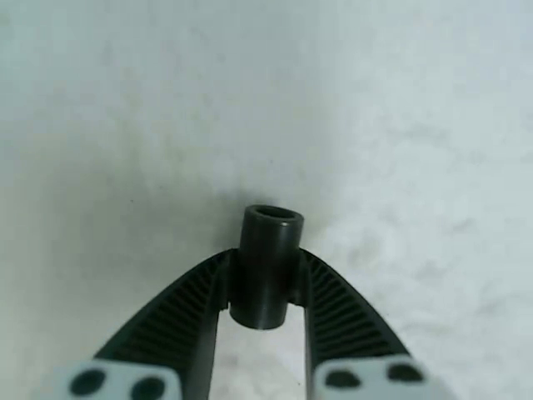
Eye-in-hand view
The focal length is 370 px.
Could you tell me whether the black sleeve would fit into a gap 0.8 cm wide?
no
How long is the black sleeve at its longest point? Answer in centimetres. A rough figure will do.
approx. 4 cm
